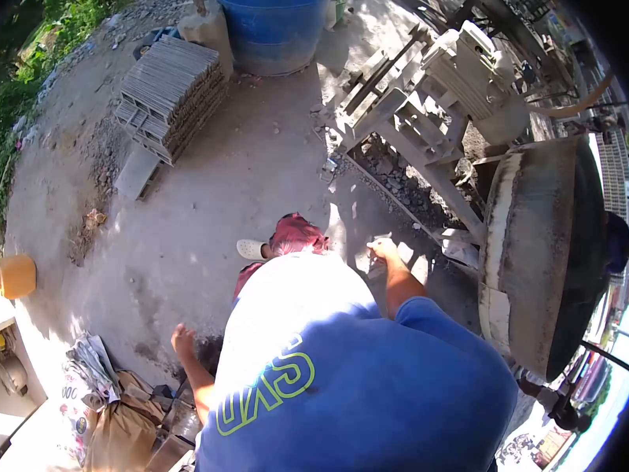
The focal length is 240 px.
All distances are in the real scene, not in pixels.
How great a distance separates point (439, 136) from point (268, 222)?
94.7 cm

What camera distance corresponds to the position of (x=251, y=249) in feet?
4.07

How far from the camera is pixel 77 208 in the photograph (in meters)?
1.11

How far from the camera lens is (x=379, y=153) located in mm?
1345

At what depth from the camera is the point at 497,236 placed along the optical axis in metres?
0.84

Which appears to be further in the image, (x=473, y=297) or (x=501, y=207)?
(x=473, y=297)

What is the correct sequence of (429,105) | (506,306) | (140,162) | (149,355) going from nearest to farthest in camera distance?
(506,306), (140,162), (149,355), (429,105)

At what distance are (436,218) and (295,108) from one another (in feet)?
3.58

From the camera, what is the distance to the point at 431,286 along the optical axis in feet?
5.00

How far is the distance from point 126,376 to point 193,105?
1696mm

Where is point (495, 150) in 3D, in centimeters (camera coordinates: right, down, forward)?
(121.2, -57.7, 119.6)

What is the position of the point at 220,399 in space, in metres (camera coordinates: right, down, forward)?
(-0.098, 0.176, 0.202)

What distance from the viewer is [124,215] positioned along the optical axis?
1133 millimetres

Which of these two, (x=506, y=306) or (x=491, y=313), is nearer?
(x=506, y=306)

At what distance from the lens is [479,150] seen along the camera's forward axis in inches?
52.24

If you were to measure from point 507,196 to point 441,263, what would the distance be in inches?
29.77

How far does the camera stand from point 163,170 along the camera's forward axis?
1149 mm

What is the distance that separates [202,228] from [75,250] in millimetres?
1166

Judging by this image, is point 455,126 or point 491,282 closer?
point 455,126

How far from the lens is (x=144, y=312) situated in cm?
119.0

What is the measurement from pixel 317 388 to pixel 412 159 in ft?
3.06

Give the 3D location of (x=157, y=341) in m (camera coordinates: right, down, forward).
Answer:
(-1.011, 0.681, 1.214)

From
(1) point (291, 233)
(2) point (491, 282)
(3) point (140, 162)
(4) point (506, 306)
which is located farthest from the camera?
(3) point (140, 162)
